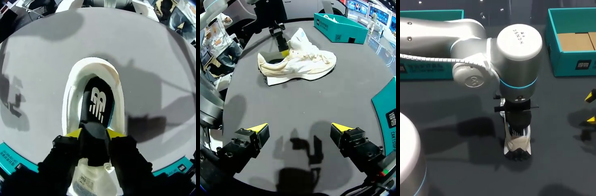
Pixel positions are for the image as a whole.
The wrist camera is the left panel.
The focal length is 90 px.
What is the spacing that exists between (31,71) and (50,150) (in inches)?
9.84

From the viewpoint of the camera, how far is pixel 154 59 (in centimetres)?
17.7

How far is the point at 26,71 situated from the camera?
0.611 ft

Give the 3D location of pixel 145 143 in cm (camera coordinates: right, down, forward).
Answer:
(14.2, 13.6, 20.1)

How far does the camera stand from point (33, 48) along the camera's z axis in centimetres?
17.9

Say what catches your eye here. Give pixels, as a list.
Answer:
- black insole (97,102)
- shoe (72,90)
- tongue (87,182)

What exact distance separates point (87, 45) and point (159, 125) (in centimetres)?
28.7

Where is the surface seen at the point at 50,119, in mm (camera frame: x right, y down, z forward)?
(-126, 57, 198)

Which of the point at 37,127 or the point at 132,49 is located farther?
the point at 37,127

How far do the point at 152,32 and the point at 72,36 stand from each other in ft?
0.783

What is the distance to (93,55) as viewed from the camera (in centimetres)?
18.1

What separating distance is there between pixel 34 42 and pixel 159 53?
0.386 meters

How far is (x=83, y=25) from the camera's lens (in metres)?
0.172

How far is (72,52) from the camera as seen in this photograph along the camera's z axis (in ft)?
0.594

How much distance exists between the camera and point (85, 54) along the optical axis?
0.181 m

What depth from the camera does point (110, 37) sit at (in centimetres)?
17.5
